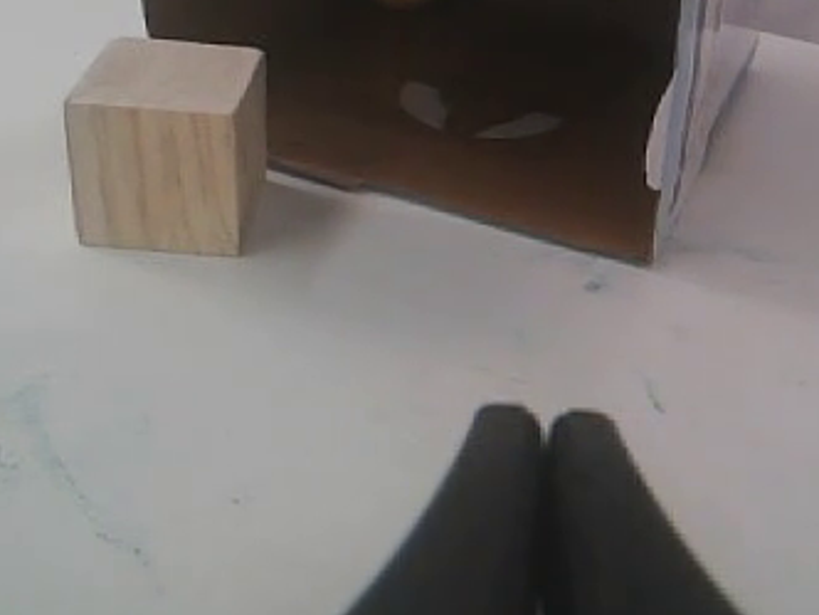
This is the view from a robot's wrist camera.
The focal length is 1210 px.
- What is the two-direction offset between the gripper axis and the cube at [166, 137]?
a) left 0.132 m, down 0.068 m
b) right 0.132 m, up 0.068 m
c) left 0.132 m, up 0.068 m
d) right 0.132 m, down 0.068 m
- a
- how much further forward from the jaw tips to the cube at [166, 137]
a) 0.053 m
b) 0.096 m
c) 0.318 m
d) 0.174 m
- c
